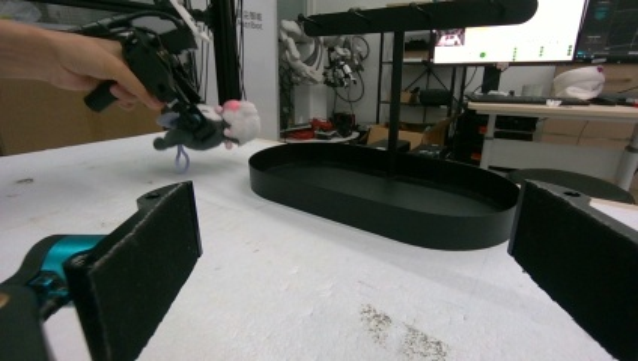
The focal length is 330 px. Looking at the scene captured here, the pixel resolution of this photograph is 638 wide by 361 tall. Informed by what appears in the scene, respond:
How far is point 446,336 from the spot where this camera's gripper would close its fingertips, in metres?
0.114

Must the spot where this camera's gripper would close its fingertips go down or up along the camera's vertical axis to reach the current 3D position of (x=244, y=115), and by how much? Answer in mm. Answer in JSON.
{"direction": "up", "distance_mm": 90}

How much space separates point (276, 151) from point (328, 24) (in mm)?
171

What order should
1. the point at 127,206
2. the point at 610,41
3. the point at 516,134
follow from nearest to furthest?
the point at 127,206 < the point at 610,41 < the point at 516,134

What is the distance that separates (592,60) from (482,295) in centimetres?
169.9

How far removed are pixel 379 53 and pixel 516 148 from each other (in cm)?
194.7

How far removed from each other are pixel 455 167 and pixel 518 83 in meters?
2.754

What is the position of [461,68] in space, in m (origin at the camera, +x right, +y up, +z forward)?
(1.270, 0.996, 2.908)

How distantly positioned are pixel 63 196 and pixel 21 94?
63.76 inches

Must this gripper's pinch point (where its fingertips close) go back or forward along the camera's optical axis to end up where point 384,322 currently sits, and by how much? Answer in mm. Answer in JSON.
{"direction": "forward", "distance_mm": 69}

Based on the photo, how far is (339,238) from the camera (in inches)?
10.65

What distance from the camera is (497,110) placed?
4.141ft

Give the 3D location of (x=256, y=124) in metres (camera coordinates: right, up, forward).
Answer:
(-0.082, 0.074, 0.432)

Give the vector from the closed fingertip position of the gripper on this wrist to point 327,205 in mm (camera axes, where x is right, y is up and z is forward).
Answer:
(-1, -17, 188)

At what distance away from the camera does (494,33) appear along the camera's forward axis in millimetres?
1477

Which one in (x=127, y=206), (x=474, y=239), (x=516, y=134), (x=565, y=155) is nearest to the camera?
(x=474, y=239)

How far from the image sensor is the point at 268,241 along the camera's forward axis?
0.876ft

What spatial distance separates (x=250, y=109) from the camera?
42.3 centimetres

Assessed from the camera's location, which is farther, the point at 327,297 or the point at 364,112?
the point at 364,112

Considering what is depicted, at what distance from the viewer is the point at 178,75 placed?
0.419 meters

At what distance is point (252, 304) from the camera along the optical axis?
0.642 ft

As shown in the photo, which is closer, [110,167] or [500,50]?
[110,167]

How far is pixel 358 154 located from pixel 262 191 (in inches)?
6.03

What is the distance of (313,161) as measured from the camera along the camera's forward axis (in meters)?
0.470

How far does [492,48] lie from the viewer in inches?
59.04

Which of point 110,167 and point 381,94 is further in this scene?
point 381,94

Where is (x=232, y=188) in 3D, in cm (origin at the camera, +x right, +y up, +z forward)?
(-10.1, -1.0, 38.2)
